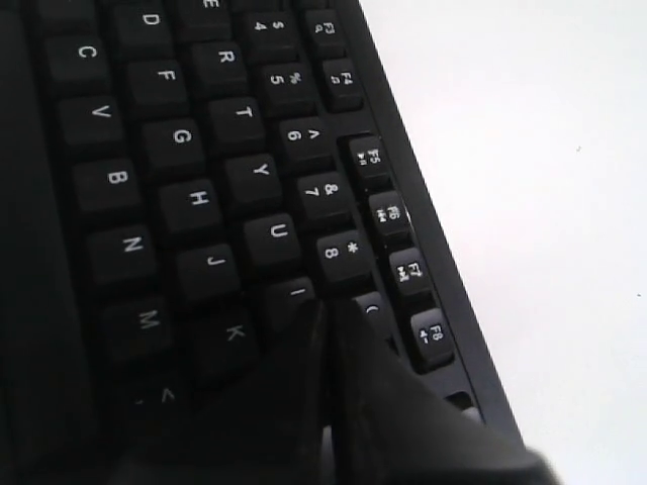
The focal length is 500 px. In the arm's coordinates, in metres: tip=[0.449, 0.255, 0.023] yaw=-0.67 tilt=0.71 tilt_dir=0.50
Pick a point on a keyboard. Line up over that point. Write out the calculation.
Keyboard: pixel (212, 174)
Where the gripper would land: (310, 362)
Gap right in the picture ≈ -0.029 m
Gap up in the picture ≈ 0.051 m
Picture right, in the arm's axes = (cos(yaw), sin(yaw)) = (cos(-0.67), sin(-0.67)) = (0.784, -0.621)
Picture up, in the arm's axes = (-sin(yaw), cos(yaw)) = (0.621, 0.784)
Move = gap right × picture right + gap up × picture up = -0.029 × (0.784, -0.621) + 0.051 × (0.621, 0.784) = (0.009, 0.058) m
New position = tip + move = (0.449, 0.255) + (0.009, 0.058) = (0.458, 0.313) m
Length of the move = √(0.009² + 0.058²) = 0.059 m
Lined up to begin with (within 0.02 m)? 0.059 ≥ 0.02, so no
